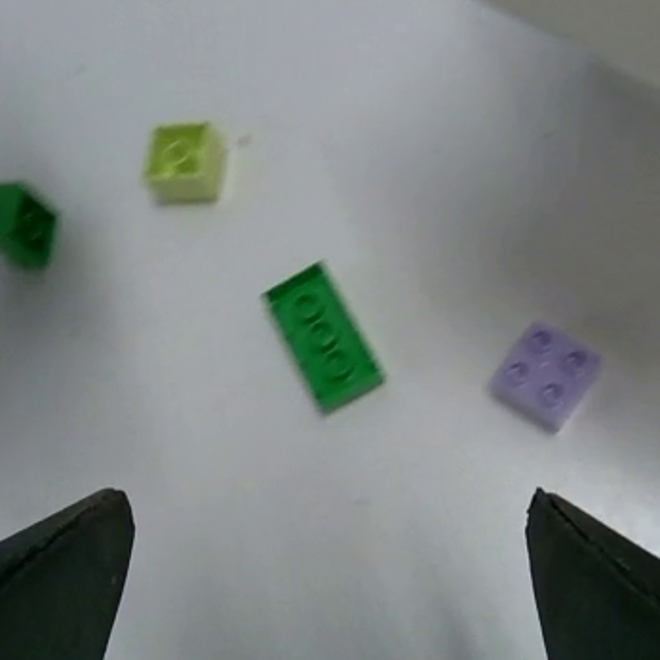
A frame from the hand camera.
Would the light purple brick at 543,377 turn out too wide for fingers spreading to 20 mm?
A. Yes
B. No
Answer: A. Yes
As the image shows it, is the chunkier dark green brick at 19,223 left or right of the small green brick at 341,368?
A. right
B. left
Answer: B. left
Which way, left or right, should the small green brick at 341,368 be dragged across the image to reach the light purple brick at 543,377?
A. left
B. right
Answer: B. right
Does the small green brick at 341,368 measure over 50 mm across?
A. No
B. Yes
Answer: A. No
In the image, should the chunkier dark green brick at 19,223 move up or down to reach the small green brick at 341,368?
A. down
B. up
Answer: A. down
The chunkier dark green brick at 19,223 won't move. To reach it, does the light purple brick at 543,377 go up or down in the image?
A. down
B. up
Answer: B. up
